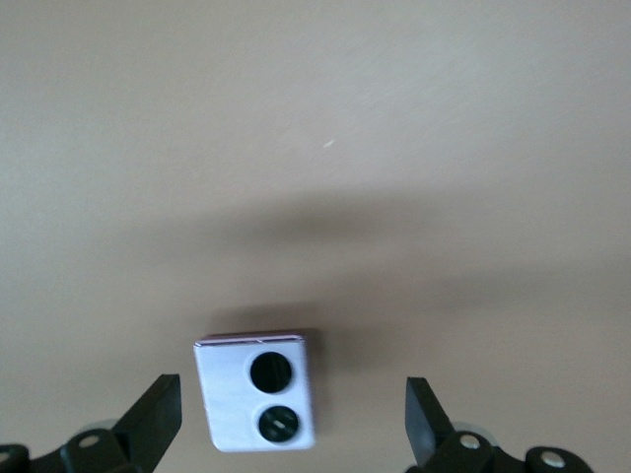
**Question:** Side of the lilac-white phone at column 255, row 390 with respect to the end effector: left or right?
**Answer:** Left.

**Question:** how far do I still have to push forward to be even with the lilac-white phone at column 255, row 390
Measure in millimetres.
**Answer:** About 93 mm.

